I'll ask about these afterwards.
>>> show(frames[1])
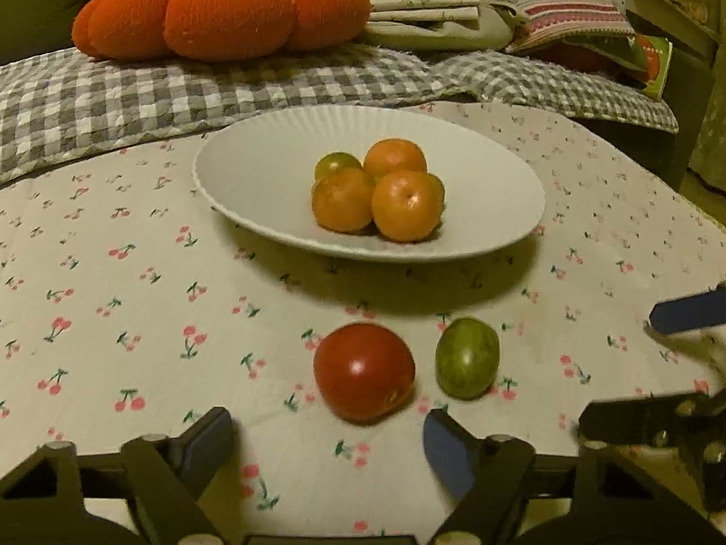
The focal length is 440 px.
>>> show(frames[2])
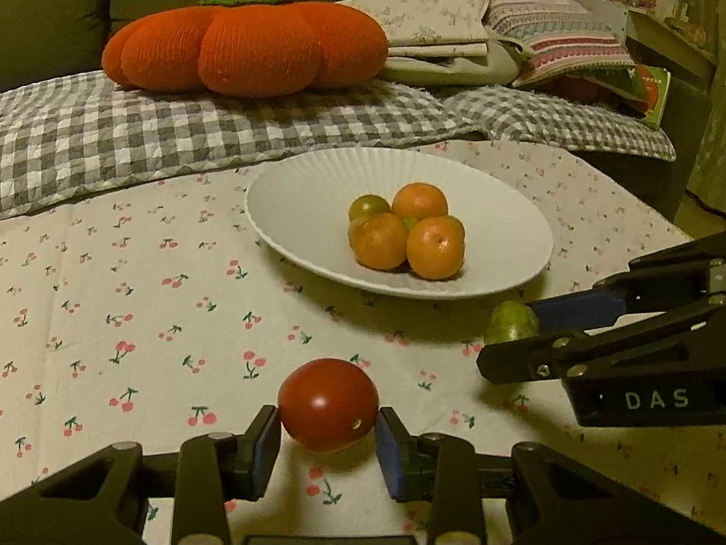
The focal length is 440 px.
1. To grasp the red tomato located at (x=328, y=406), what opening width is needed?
Roughly 3.4 cm
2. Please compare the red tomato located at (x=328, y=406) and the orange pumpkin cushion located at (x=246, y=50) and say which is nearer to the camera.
The red tomato
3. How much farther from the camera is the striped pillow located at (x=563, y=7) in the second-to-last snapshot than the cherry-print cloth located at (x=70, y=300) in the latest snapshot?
27.2 cm
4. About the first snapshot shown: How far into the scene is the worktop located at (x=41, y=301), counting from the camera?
Roughly 20.7 cm
